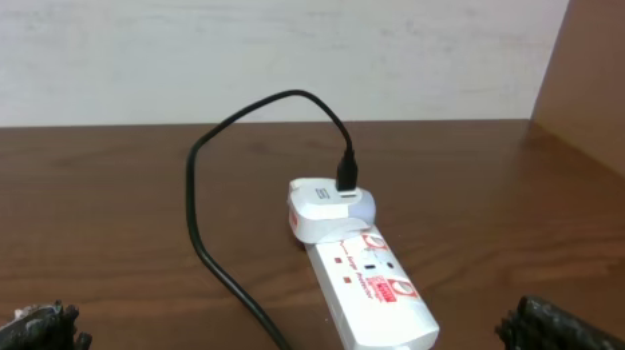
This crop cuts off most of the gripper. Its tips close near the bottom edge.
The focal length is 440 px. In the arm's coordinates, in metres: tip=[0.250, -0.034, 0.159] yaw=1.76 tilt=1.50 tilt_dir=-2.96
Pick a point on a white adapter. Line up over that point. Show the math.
White adapter: pixel (324, 209)
Where the gripper would land: below the image
Gap right in the image ≈ 0.039 m
Gap up in the image ≈ 0.228 m
Image right, in the arm's axes = (cos(yaw), sin(yaw)) = (cos(1.76), sin(1.76)) = (-0.188, 0.982)
Image up, in the arm's axes = (-sin(yaw), cos(yaw)) = (-0.982, -0.188)
Move = gap right · image right + gap up · image up = 0.039 · (-0.188, 0.982) + 0.228 · (-0.982, -0.188) = (-0.231, -0.005) m
New position = tip + move = (0.250, -0.034) + (-0.231, -0.005) = (0.019, -0.039) m
Distance to move = √((-0.231)² + (-0.005)²) = 0.231 m
Lined up already (within 0.02 m)? 0.231 ≥ 0.02, so no
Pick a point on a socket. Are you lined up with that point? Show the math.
Socket: pixel (372, 290)
Where the gripper would land: below the image
Gap right in the image ≈ 0.071 m
Gap up in the image ≈ 0.171 m
Image right, in the arm's axes = (cos(yaw), sin(yaw)) = (cos(1.76), sin(1.76)) = (-0.188, 0.982)
Image up, in the arm's axes = (-sin(yaw), cos(yaw)) = (-0.982, -0.188)
Move = gap right · image right + gap up · image up = 0.071 · (-0.188, 0.982) + 0.171 · (-0.982, -0.188) = (-0.181, 0.038) m
New position = tip + move = (0.250, -0.034) + (-0.181, 0.038) = (0.069, 0.004) m
Distance to move = √((-0.181)² + 0.038²) = 0.185 m
Lined up (within 0.02 m)? 0.185 ≥ 0.02, so no
